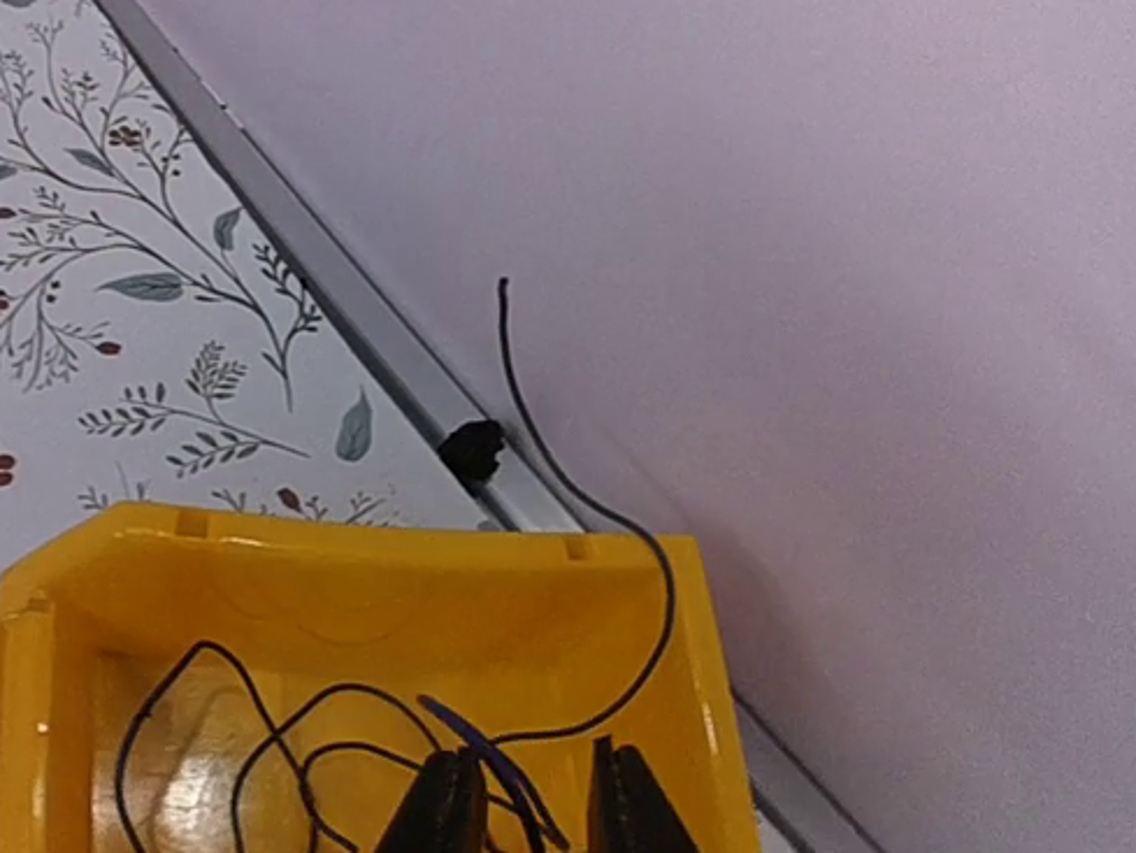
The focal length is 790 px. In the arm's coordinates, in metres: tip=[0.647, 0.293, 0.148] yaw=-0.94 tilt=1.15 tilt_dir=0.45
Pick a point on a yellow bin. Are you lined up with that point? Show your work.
Yellow bin: at (526, 633)
Spot straight below the gripper: (358, 847)
Offset right in the picture ~ 0.037 m
Offset up in the picture ~ 0.059 m
Picture right, in the arm's axes = (cos(yaw), sin(yaw)) = (cos(-0.94), sin(-0.94)) = (0.590, -0.808)
Picture up, in the arm's axes = (-sin(yaw), cos(yaw)) = (0.808, 0.590)
Move = offset right * picture right + offset up * picture up = 0.037 * (0.590, -0.808) + 0.059 * (0.808, 0.590) = (0.070, 0.005) m
Goal = tip + move = (0.647, 0.293) + (0.070, 0.005) = (0.717, 0.298) m
Distance to move = sqrt(0.070**2 + 0.005**2) = 0.070 m
Lined up (within 0.02 m)? 0.070 >= 0.02, so no
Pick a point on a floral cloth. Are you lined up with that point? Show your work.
Floral cloth: at (40, 321)
Spot straight below the gripper: (358, 847)
Offset right in the picture ~ -0.136 m
Offset up in the picture ~ 0.158 m
Picture right, in the arm's axes = (cos(yaw), sin(yaw)) = (cos(-0.94), sin(-0.94)) = (0.590, -0.808)
Picture up, in the arm's axes = (-sin(yaw), cos(yaw)) = (0.808, 0.590)
Move = offset right * picture right + offset up * picture up = -0.136 * (0.590, -0.808) + 0.158 * (0.808, 0.590) = (0.047, 0.203) m
Goal = tip + move = (0.647, 0.293) + (0.047, 0.203) = (0.694, 0.496) m
Distance to move = sqrt(0.047**2 + 0.203**2) = 0.208 m
Lined up (within 0.02 m)? 0.208 >= 0.02, so no
